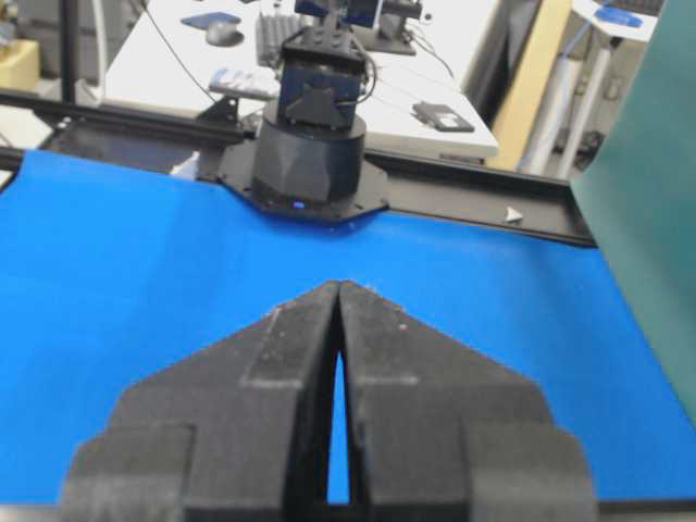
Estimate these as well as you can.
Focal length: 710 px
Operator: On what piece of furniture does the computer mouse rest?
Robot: On the white desk
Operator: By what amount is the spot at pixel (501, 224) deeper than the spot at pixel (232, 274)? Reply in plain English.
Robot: The depth of the spot at pixel (501, 224) exceeds that of the spot at pixel (232, 274) by 15.1 cm.
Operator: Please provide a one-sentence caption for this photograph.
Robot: A black robot base stands at the far edge of a blue work surface, viewed from above a dark gripper.
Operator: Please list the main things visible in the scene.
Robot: Gripper, blue surface, robot base, white desk, keyboard, mouse, green panel
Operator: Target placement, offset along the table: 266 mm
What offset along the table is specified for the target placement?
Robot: 266 mm
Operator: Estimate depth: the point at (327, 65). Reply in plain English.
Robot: The estimated depth of the point at (327, 65) from the camera is 73.4 cm.
